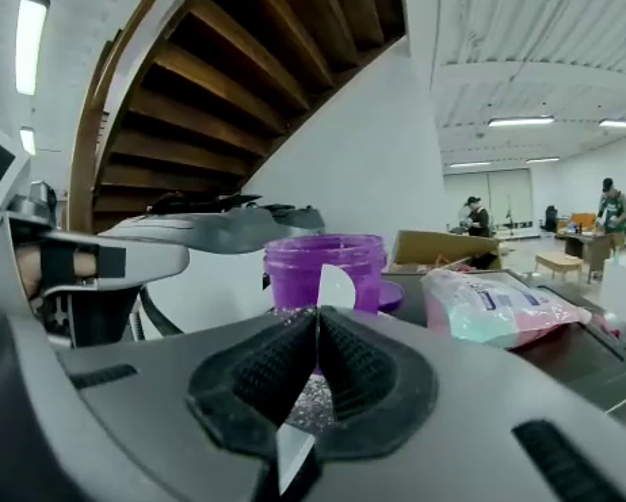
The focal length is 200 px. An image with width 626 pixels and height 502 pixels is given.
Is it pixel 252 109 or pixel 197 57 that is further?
pixel 252 109

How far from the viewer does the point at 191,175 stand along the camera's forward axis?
150.5cm

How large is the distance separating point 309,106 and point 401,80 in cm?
79.8

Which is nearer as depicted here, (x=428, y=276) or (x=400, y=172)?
(x=428, y=276)

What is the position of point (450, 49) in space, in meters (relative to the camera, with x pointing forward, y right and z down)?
(1.106, 1.333, -1.842)

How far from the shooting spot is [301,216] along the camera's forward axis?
1.209 m

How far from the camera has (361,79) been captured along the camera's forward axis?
126.0 cm

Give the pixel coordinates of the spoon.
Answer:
(334, 289)

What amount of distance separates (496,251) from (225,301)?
1.193 metres

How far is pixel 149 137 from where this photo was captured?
0.952m

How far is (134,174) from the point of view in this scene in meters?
1.087

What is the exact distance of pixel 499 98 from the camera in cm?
166.7

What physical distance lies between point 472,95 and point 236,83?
2.892 metres

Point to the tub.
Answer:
(325,263)

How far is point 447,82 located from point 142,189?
123.99 inches

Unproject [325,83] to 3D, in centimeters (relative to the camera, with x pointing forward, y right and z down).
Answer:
(124.1, 9.3, -128.0)

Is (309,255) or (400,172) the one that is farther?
(400,172)

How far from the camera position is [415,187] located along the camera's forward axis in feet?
4.645

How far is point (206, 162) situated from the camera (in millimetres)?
1392
